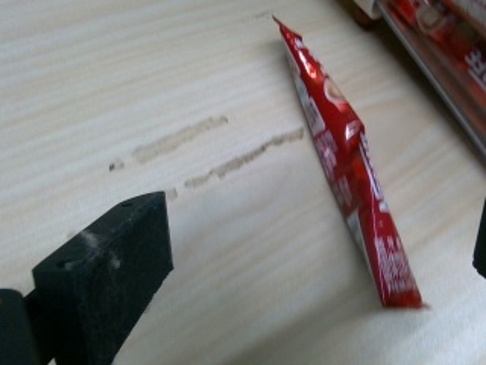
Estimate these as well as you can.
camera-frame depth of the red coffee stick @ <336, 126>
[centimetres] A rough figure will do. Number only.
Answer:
15
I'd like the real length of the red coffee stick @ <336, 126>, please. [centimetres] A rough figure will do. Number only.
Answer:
12
